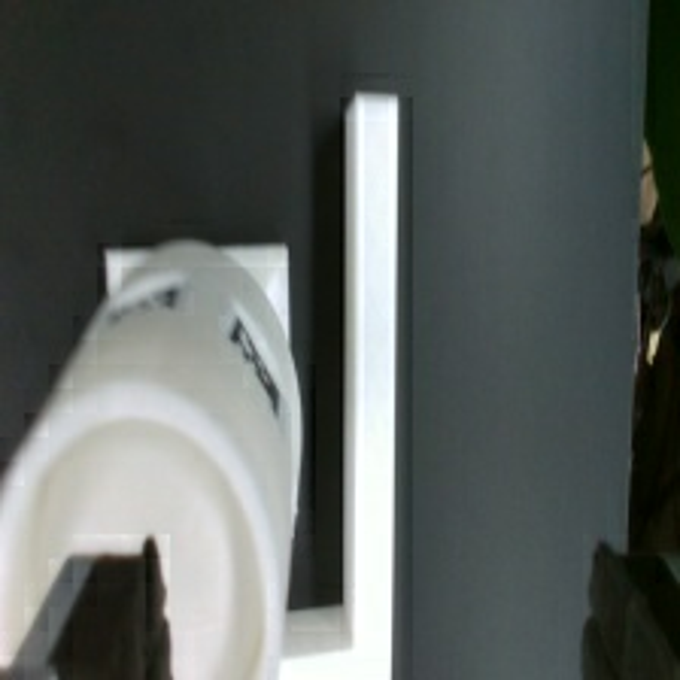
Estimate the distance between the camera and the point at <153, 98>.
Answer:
Around 234 millimeters
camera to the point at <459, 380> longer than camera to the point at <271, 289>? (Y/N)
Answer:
Y
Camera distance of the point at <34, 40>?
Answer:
Around 223 millimeters
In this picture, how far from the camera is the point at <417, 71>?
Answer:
Around 256 millimeters
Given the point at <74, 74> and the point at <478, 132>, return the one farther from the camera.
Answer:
The point at <478, 132>
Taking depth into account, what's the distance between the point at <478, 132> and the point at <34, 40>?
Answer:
Around 222 millimeters
